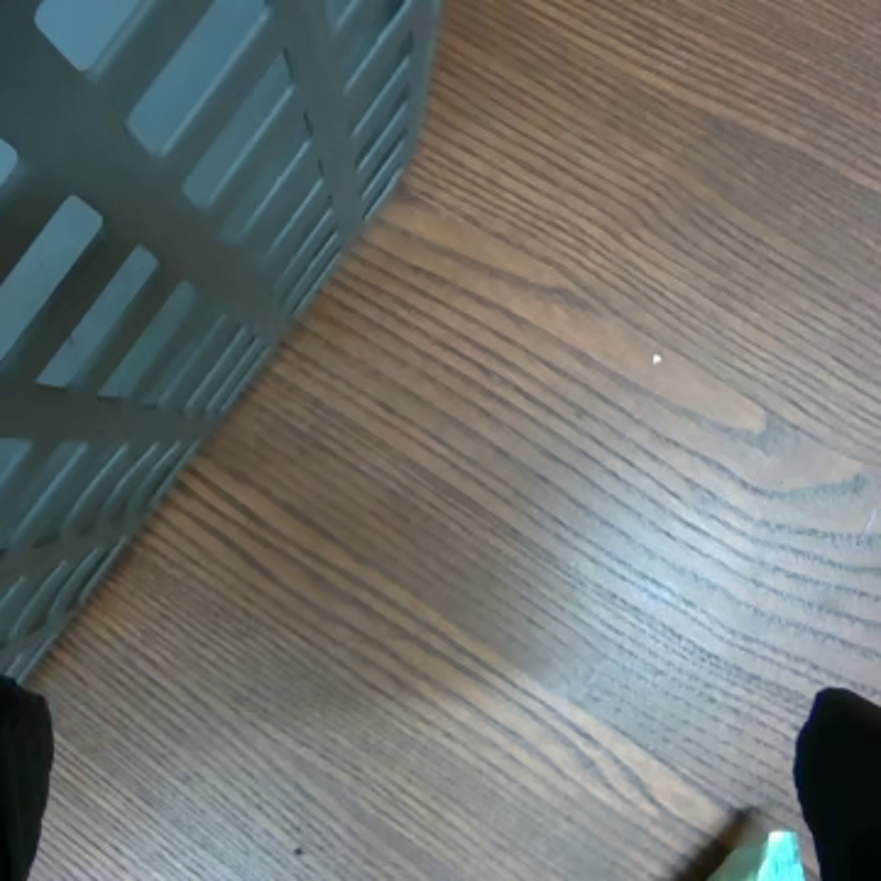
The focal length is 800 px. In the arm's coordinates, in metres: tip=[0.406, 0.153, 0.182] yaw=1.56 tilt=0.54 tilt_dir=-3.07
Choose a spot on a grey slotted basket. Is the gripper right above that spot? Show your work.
Grey slotted basket: at (157, 194)
Spot straight below the gripper: (436, 583)
Gap right in the picture ~ -0.046 m
Gap up in the picture ~ 0.079 m
Picture right, in the arm's axes = (cos(yaw), sin(yaw)) = (cos(1.56), sin(1.56)) = (0.011, 1.000)
Picture up, in the arm's axes = (-sin(yaw), cos(yaw)) = (-1.000, 0.011)
Move = gap right * picture right + gap up * picture up = -0.046 * (0.011, 1.000) + 0.079 * (-1.000, 0.011) = (-0.080, -0.045) m
Target = tip + move = (0.406, 0.153) + (-0.080, -0.045) = (0.326, 0.108) m
Length of the move = sqrt((-0.080)**2 + (-0.045)**2) = 0.092 m
Lined up (within 0.02 m)? 0.092 >= 0.02, so no
